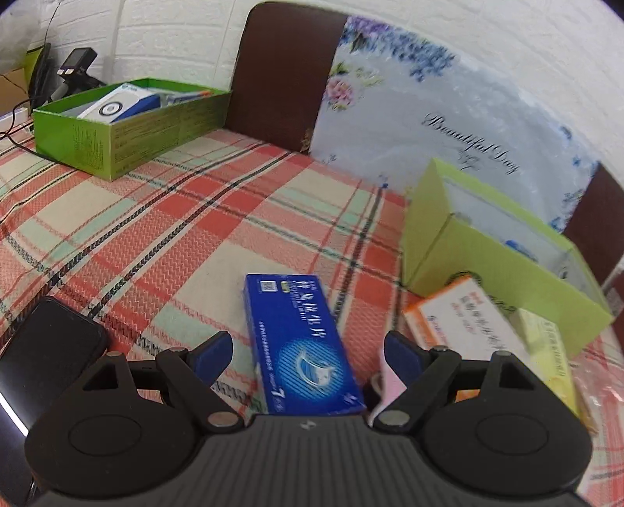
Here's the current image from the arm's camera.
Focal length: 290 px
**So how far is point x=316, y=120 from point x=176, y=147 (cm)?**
Just about 22.4 centimeters.

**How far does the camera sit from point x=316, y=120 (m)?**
The depth is 0.430 meters.

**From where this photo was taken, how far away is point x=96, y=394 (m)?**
0.058 meters from the camera.

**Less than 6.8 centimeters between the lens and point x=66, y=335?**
no

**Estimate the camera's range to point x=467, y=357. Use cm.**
Somewhere near 16.9 centimeters.

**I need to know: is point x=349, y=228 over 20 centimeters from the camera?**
yes

